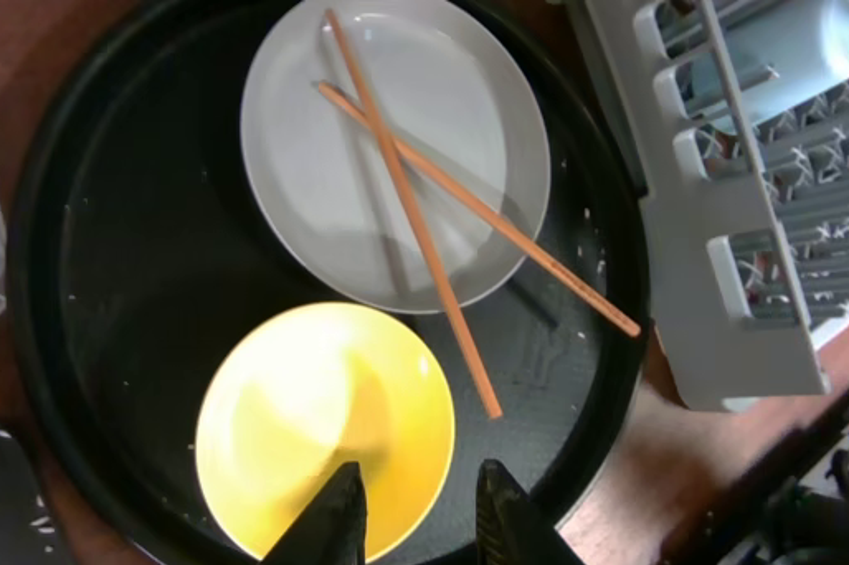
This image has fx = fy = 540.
Question: What is the remaining forward travel for the fingers to reach the shallow black tray seen at (154, 270) in centimetres?
Answer: 16.8 cm.

Question: gripper to the shallow black tray seen at (154, 270): go left or go right?
Answer: Left.

Question: Looking through the wrist camera, do I go up or down to face the plate seen at (451, 91) head-on?
Answer: Up.

Question: What's the approach distance from the fingertips to the plate seen at (451, 91) in centimetres?
Answer: 28.6 cm.

Question: Is the plate seen at (451, 91) positioned to the left or right of the gripper in this frame?
Answer: Right.

